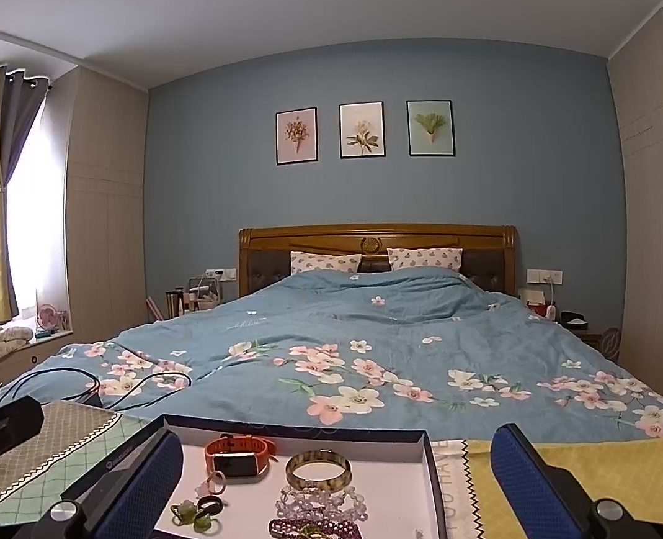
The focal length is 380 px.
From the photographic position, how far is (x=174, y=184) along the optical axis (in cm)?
280.6

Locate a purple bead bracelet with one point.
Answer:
(317, 536)

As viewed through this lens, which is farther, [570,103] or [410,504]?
[570,103]

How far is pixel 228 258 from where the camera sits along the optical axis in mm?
2712

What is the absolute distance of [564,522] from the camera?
57 millimetres

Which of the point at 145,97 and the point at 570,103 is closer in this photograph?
the point at 570,103

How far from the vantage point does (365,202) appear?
2466mm

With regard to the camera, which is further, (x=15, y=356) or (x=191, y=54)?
(x=191, y=54)

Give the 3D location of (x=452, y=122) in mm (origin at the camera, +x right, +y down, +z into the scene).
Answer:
(783, -991, 2307)

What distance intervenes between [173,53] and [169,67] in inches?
10.39

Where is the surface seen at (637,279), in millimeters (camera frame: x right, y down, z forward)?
(1970, -25, 1880)

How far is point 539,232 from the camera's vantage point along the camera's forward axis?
7.237 feet

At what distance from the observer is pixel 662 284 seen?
5.229 ft

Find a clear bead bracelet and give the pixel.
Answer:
(324, 505)

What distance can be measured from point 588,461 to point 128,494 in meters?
0.412

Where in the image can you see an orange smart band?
[240, 456]

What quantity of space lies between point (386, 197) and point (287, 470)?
88.47 inches

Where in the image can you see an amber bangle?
(319, 471)

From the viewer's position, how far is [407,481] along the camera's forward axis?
12.14 inches

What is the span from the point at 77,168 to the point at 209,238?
1.147 m

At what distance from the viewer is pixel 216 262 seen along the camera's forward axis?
273.9 centimetres
